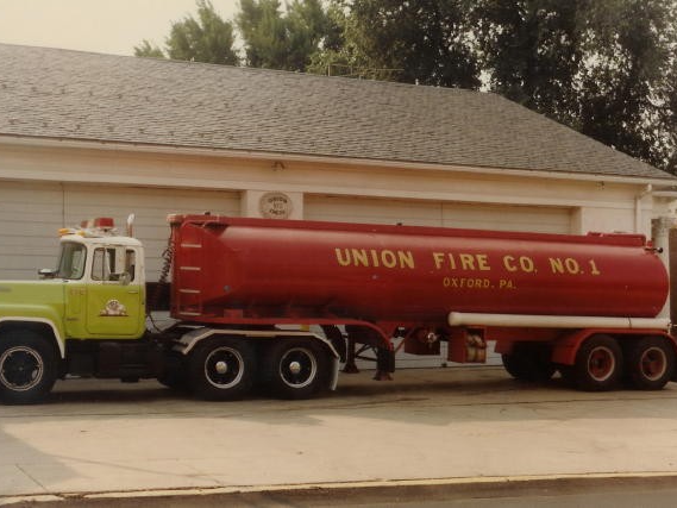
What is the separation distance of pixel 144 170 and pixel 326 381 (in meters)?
5.04

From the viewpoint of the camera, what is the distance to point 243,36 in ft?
188

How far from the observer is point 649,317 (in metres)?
18.4

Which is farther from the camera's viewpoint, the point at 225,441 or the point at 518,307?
the point at 518,307

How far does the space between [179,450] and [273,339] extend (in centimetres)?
504

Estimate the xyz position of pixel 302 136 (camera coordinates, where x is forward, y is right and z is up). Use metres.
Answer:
(19.79, -0.68, 2.25)

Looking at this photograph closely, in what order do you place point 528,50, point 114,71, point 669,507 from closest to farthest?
point 669,507, point 114,71, point 528,50

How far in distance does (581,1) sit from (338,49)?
854 inches

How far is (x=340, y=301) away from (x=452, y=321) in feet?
6.36

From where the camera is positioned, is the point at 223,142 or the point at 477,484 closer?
the point at 477,484

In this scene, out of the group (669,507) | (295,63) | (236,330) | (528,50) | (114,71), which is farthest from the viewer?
(295,63)

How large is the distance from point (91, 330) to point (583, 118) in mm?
26417

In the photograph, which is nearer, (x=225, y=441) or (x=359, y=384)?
(x=225, y=441)

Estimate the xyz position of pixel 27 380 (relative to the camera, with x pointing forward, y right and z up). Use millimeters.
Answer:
(14006, -4218, -1713)

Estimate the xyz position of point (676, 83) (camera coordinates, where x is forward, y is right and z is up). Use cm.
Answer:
(3624, 1180, 594)

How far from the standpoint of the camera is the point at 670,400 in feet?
55.2

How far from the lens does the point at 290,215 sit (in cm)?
1899

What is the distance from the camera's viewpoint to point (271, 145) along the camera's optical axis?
18.8 m

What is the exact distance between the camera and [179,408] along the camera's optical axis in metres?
14.1

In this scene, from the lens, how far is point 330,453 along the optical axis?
419 inches

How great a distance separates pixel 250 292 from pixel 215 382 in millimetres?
1408

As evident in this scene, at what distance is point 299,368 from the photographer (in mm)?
15518

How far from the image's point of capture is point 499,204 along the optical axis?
21002 millimetres
